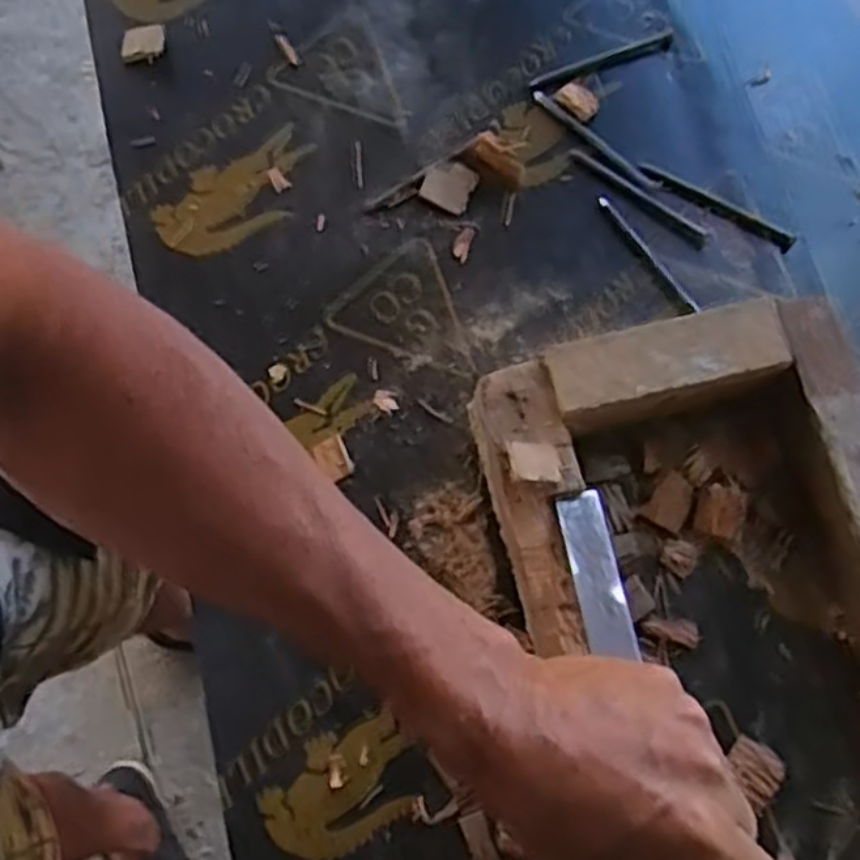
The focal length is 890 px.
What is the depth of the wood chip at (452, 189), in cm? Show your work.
Endpoints: (424, 176), (470, 197)
True size ≈ 3.1 cm
Size in the image = √((470 − 424)² + (197 − 176)²) = 51 px
Depth = focal length × true size ÷ size in the image = 890 × 3.1 ÷ 51 = 54.1 cm
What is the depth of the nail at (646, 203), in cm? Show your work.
Endpoints: (569, 149), (705, 239)
True size ≈ 10.2 cm
Size in the image = √((705 − 569)² + (239 − 149)²) = 163 px
Depth = focal length × true size ÷ size in the image = 890 × 10.2 ÷ 163 = 55.7 cm
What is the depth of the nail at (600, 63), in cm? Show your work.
Endpoints: (528, 89), (673, 36)
True size ≈ 9.9 cm
Size in the image = √((673 − 528)² + (89 − 36)²) = 154 px
Depth = focal length × true size ÷ size in the image = 890 × 9.9 ÷ 154 = 57.2 cm
